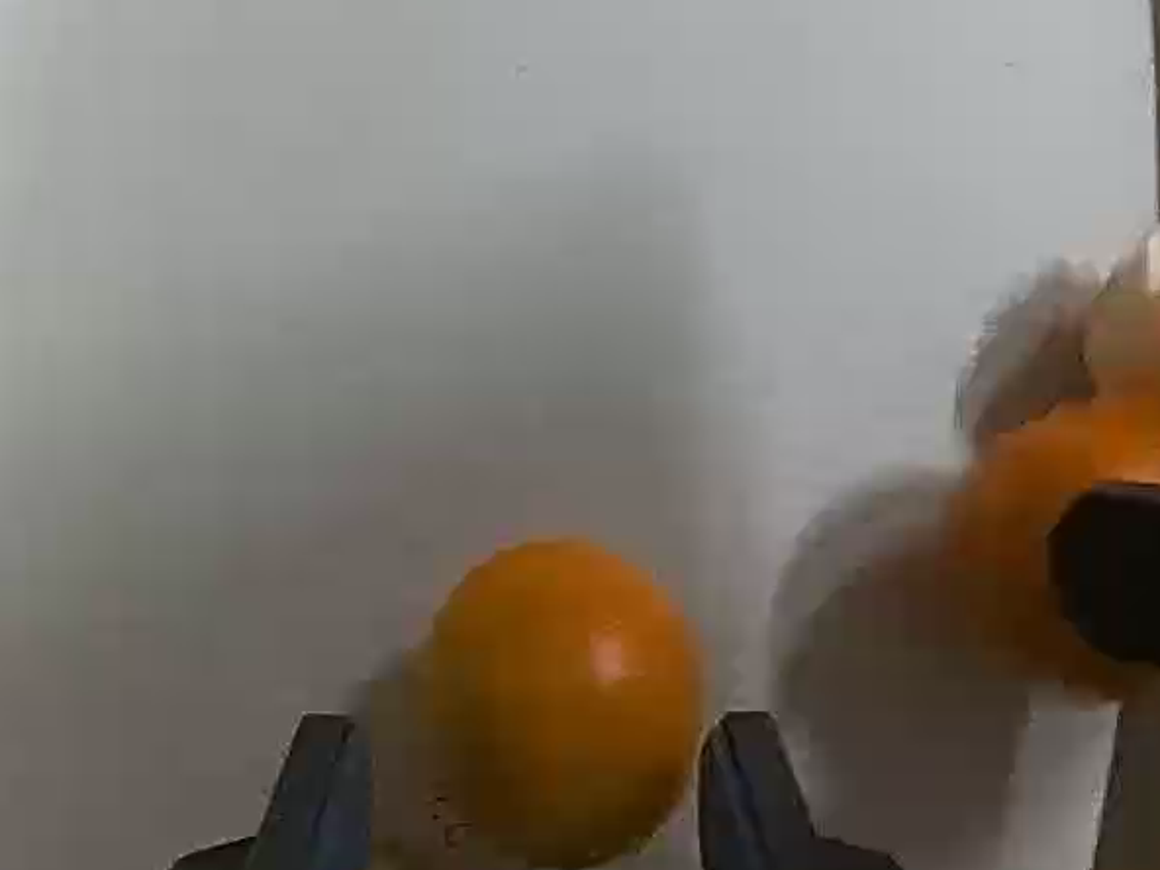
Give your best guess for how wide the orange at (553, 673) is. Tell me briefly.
1.2 inches
